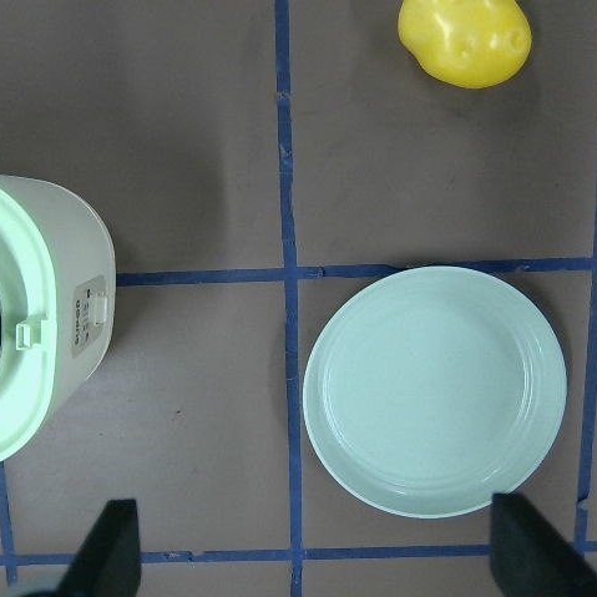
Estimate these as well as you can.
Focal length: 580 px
Scanning the photo from its left edge to its right, does the centre come before or after the pale green plate located at (434, 390)?

before

Would turning the camera to the left make the pale green plate located at (434, 390) drift toward the edge of the frame?

yes

